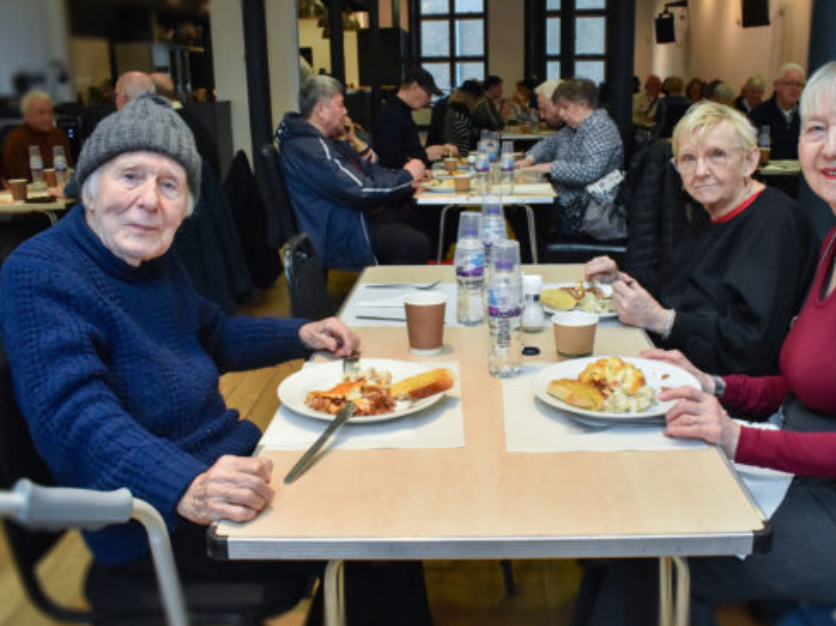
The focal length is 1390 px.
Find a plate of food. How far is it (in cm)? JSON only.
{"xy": [365, 390], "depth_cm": 215.5}
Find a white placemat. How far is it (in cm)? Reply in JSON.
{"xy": [376, 433], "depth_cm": 208.2}
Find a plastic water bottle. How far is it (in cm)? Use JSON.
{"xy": [505, 312], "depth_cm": 228.8}
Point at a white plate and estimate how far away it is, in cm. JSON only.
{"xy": [647, 366], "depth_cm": 227.8}
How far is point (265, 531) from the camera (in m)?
1.791
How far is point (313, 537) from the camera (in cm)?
177.4
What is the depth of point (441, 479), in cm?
191.2
